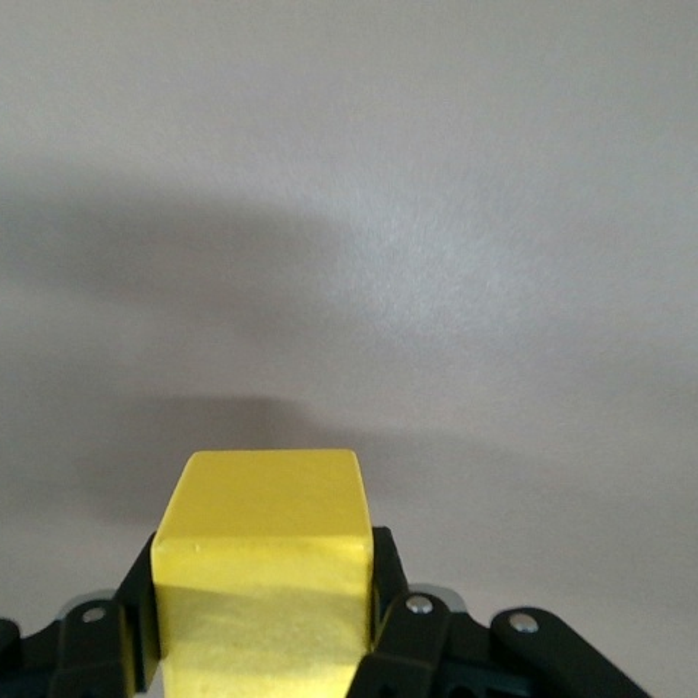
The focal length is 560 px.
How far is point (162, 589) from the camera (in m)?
0.12
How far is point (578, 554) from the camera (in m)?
0.24
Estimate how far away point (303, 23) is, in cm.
19.5
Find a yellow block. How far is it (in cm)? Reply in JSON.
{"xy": [263, 538], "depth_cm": 12.5}
